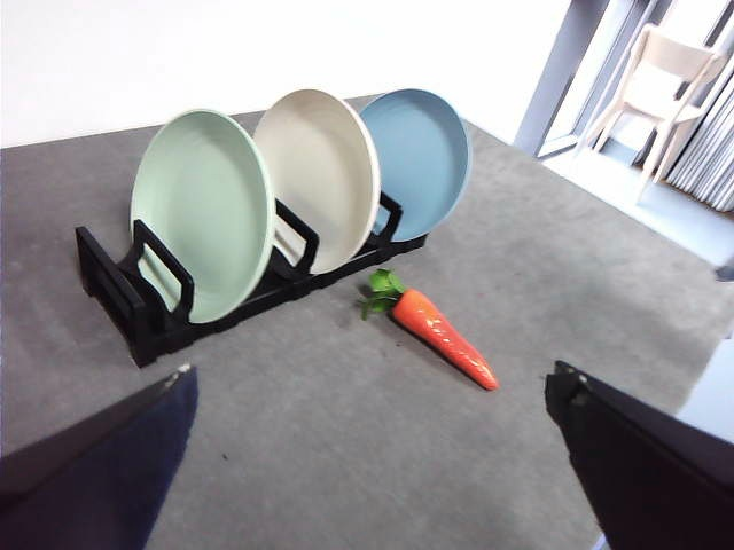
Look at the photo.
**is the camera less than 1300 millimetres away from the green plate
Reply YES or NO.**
YES

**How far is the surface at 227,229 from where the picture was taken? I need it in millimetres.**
515

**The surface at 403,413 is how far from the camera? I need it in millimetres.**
503

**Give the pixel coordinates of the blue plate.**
419,155

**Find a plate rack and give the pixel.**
127,303

